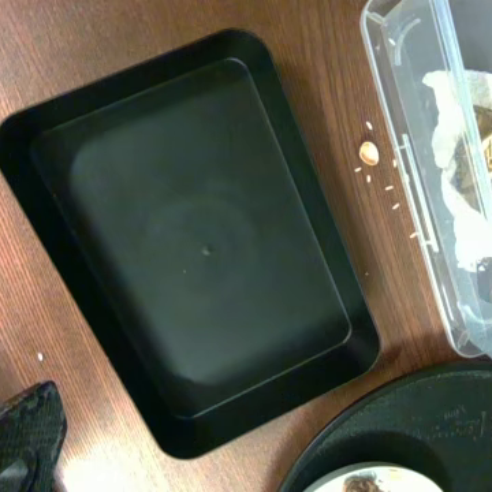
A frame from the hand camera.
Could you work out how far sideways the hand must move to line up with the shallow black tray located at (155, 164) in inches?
left by 3.8 inches

